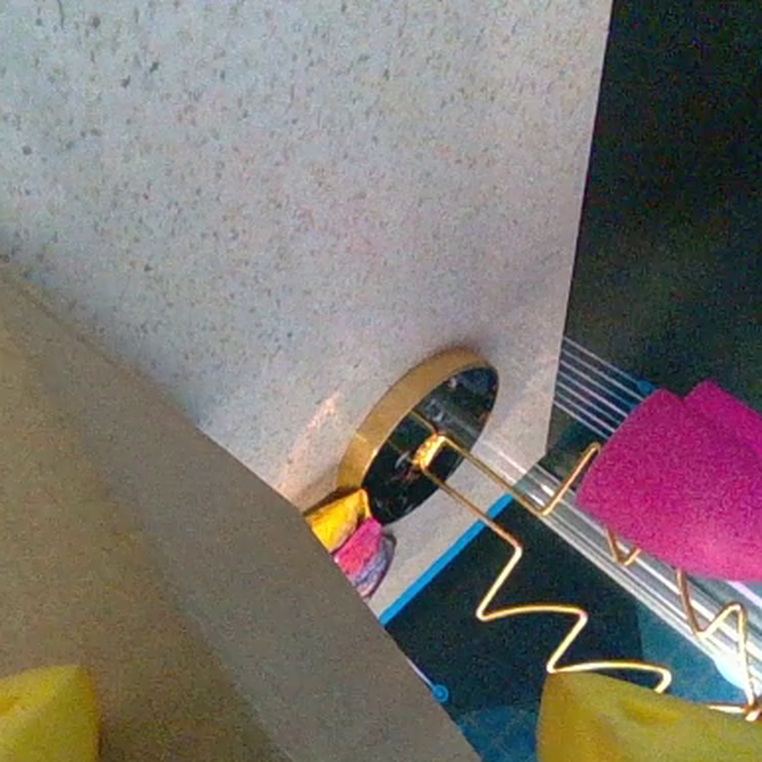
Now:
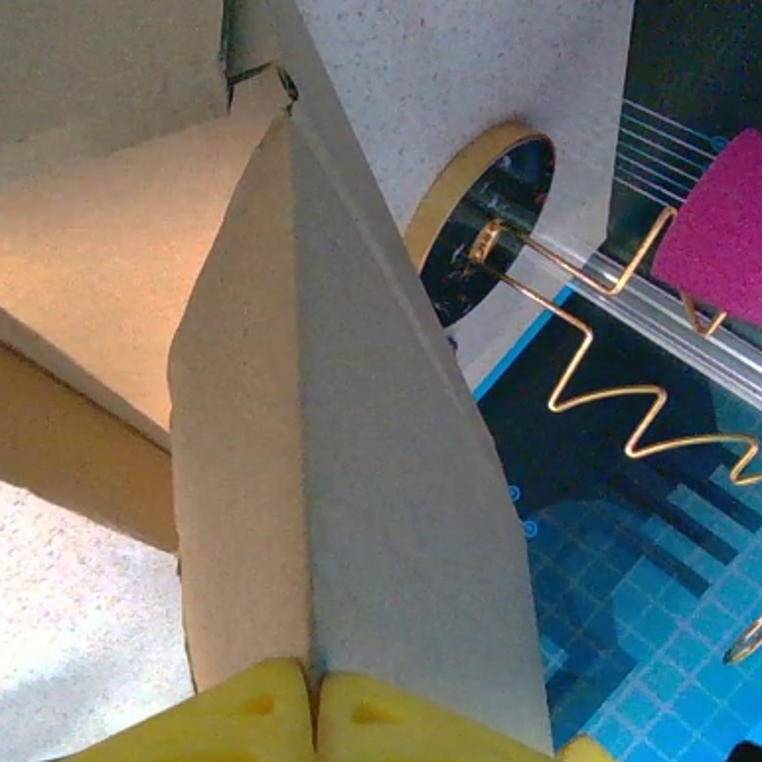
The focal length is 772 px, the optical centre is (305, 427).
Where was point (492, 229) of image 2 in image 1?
[435, 441]
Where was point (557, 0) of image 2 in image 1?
[507, 255]
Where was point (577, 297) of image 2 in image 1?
[513, 510]
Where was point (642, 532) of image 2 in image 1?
hidden
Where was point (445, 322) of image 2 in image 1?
[383, 519]
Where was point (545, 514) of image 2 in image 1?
[472, 718]
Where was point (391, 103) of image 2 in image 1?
[353, 322]
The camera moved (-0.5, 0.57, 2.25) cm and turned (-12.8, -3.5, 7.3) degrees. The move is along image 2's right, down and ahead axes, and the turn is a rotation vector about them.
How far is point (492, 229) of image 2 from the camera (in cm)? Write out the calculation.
In image 1: (435, 441)
Lens distortion: small
With the camera's turn undone = (435, 441) rotated by (12.8, 3.5, -7.3) degrees = (477, 245)
Parallax in y = 245 - 229 = 16 px
Pixels from centre = 245 - 427 = -182 px
Depth = (focal length * move down - pixels from centre * move ahead) / parallax = (772 * 0.57 - (-182) * 2.25) / 16 = (440.04 - (-409.5)) / 16 = 849.54 / 16 = 53.1 cm
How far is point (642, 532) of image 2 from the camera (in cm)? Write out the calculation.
In image 1: hidden, so can't triangulate
Estimated depth ~ 79.8 cm
